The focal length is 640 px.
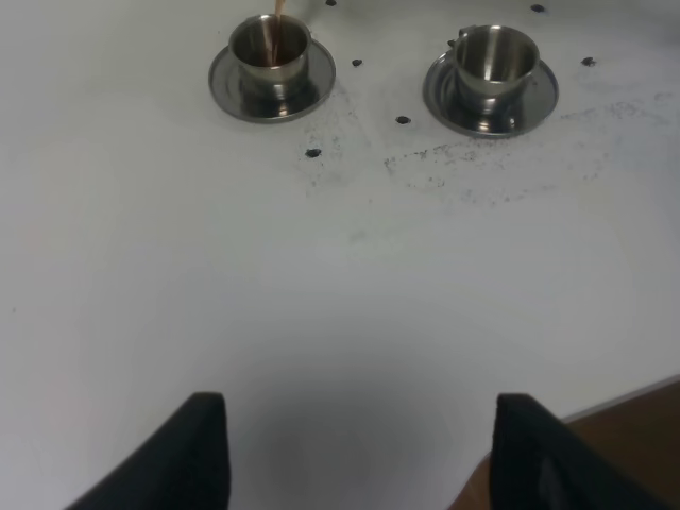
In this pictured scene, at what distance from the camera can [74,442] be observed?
1.163 ft

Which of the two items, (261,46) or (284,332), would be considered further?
(261,46)

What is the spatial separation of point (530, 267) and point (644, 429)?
0.113 meters

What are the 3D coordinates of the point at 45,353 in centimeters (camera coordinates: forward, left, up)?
(38.4, 17.7, -5.6)

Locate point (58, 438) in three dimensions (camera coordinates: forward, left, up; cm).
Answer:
(35.6, 15.7, -9.8)

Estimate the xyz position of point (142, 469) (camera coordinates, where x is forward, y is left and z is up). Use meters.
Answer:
(0.091, 0.028, -0.029)

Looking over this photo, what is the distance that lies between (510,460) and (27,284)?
384mm

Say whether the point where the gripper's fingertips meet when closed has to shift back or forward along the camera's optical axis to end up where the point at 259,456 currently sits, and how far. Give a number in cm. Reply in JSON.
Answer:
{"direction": "forward", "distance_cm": 22.5}

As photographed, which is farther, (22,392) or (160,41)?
(160,41)

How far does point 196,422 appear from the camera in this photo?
0.104 m

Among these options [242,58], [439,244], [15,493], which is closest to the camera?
[15,493]

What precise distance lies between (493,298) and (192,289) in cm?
18.7

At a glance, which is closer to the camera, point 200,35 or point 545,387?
point 545,387

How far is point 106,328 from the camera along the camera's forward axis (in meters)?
0.392

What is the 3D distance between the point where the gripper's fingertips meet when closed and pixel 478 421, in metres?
0.248

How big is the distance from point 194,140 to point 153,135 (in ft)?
0.103

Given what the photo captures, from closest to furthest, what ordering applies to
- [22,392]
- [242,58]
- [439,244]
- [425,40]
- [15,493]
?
[15,493] → [22,392] → [439,244] → [242,58] → [425,40]

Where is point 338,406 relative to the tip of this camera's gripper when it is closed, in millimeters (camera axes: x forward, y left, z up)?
(239, 8, -53)

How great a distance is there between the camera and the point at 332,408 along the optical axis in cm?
36.2

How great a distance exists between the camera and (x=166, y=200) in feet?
1.455

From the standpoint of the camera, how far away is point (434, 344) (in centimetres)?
38.1

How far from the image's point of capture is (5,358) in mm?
383

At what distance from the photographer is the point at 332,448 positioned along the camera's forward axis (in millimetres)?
350

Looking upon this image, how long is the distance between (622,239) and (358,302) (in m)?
0.176

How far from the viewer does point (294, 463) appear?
34.6 cm

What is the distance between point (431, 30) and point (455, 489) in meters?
0.364

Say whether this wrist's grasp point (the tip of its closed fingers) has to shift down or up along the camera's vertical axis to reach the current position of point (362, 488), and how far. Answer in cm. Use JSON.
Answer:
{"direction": "down", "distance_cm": 9.0}
